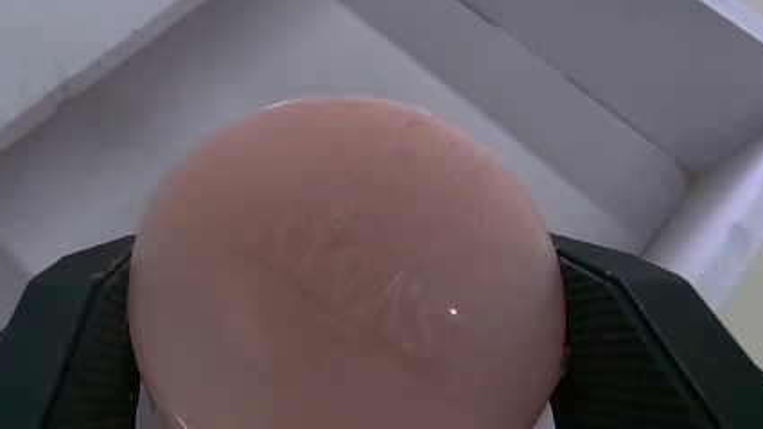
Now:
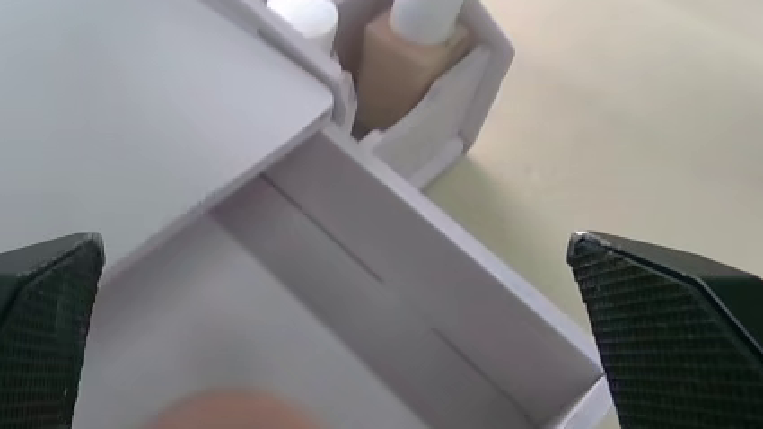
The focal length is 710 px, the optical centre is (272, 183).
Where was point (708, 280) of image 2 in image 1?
on the gripper
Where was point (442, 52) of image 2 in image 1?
out of view
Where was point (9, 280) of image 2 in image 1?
on the gripper
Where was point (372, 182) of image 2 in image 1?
out of view
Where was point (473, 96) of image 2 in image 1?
out of view
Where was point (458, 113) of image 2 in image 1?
out of view
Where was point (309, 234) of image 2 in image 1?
out of view
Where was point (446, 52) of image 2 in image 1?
out of view
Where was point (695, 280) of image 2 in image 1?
on the gripper
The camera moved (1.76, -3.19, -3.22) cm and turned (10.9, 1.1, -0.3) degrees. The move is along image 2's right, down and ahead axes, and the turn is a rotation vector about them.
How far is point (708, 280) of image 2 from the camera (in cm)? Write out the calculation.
In image 1: it moves with the camera, so can't triangulate
Depth by eye ≈ 7.3 cm
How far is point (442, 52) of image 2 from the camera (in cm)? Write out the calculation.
In image 1: out of view, so can't triangulate
Depth by eye ≈ 26.6 cm
